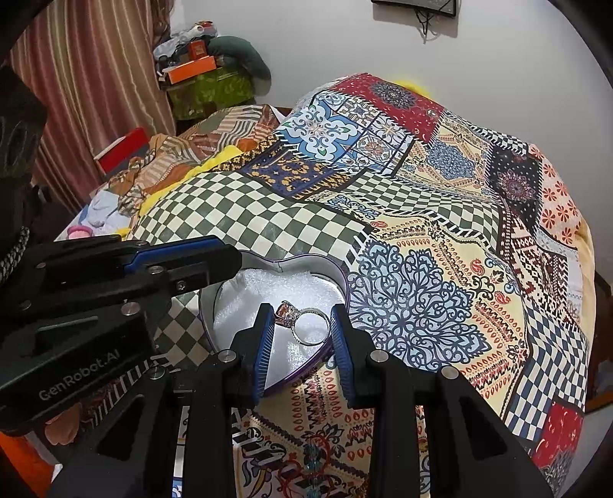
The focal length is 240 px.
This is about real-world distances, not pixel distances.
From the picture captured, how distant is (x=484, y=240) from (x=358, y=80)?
0.476m

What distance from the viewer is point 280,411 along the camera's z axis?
12.7cm

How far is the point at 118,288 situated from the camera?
6.6 cm

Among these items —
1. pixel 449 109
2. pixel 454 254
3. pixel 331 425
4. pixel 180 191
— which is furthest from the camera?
pixel 449 109

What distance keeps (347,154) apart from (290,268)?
0.262m

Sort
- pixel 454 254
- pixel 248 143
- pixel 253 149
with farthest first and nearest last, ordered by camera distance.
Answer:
pixel 248 143, pixel 253 149, pixel 454 254

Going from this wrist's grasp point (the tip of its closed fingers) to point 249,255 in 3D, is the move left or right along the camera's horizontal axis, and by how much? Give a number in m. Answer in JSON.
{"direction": "left", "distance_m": 0.036}

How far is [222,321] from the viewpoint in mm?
149

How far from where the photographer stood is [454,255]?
187mm

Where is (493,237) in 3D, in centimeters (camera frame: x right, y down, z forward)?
(21.7, -1.8, 19.8)

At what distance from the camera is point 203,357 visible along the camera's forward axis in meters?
0.155

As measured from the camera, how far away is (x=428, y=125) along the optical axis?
41.0 cm

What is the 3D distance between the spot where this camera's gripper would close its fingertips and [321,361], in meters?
0.046

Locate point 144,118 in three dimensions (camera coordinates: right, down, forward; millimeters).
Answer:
(-1076, -938, 1194)

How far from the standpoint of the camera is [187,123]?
1341 millimetres

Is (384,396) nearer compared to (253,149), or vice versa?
(384,396)

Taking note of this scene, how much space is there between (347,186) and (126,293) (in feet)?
0.887

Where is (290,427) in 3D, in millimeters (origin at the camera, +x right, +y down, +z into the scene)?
(-5, 103, 113)

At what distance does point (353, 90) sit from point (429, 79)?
0.823 m

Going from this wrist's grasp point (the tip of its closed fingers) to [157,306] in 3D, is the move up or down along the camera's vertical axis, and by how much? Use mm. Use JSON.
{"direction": "up", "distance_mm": 18}

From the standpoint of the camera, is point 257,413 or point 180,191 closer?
point 257,413

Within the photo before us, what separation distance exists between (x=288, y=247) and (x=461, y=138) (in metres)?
0.492

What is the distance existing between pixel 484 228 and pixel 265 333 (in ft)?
0.810

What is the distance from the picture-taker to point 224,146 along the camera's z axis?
76.0 centimetres

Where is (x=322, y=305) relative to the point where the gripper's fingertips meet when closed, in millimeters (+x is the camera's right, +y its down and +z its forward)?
(14, -3, 18)

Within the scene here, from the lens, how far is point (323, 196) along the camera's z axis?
0.798 ft

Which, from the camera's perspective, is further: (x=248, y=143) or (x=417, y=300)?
(x=248, y=143)
